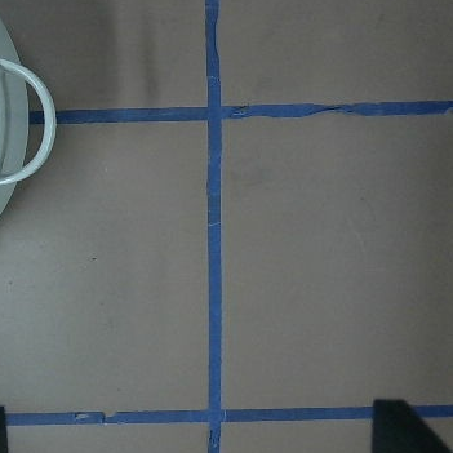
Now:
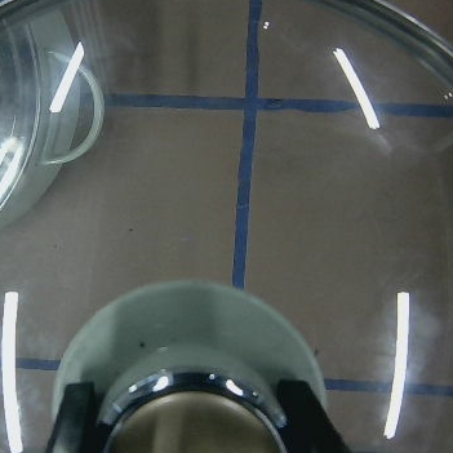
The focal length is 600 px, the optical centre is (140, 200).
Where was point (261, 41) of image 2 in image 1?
[221, 45]
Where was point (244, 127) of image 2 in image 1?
[209, 138]
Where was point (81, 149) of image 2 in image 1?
[31, 163]
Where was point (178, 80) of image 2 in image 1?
[135, 92]
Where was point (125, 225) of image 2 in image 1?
[87, 254]
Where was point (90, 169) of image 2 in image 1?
[45, 195]
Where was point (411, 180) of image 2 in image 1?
[389, 183]
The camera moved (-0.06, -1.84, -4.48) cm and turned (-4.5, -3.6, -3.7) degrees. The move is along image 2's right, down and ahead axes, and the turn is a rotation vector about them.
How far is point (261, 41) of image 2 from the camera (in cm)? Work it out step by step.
Match in image 1: (221, 45)
Lens distortion: small
With the camera's turn undone = (221, 45) rotated by (4.5, 3.6, 3.7) degrees = (274, -1)
Parallax in y = -1 − 41 = -42 px
Pixels from centre = -1 − 200 = -201 px
Depth = (focal length × move down − pixels from centre × move ahead) ÷ parallax = (600 × (-1.84) − (-201) × (-4.48)) ÷ (-42) = (-1104 − 900.48) ÷ (-42) = -2004.48 ÷ (-42) = 47.7 cm
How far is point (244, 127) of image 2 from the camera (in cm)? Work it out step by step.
Match in image 1: (209, 138)
Lens distortion: small
With the camera's turn undone = (209, 138) rotated by (4.5, 3.6, 3.7) degrees = (254, 95)
Parallax in y = 95 − 127 = -32 px
Pixels from centre = 95 − 200 = -105 px
Depth = (focal length × move down − pixels from centre × move ahead) ÷ parallax = (600 × (-1.84) − (-105) × (-4.48)) ÷ (-32) = (-1104 − 470.4) ÷ (-32) = -1574.4 ÷ (-32) = 49.2 cm
